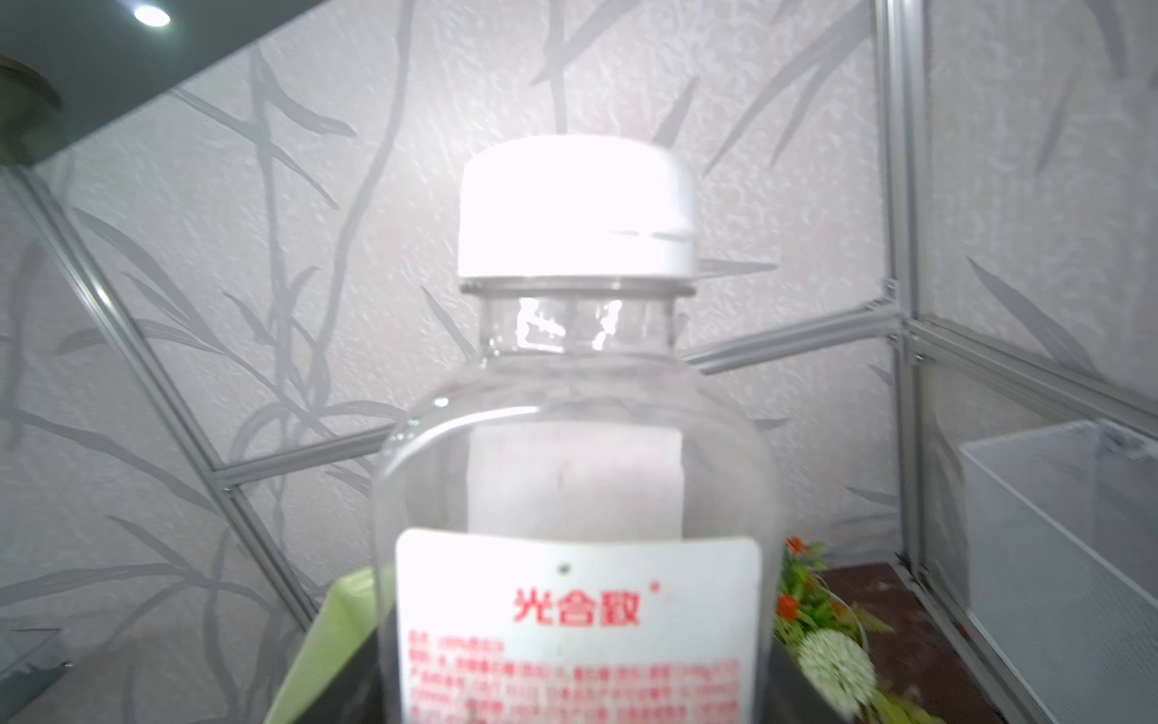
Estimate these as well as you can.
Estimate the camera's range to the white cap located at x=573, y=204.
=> 6 cm
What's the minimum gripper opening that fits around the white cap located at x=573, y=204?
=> 2 cm
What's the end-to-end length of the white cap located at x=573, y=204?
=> 4 cm
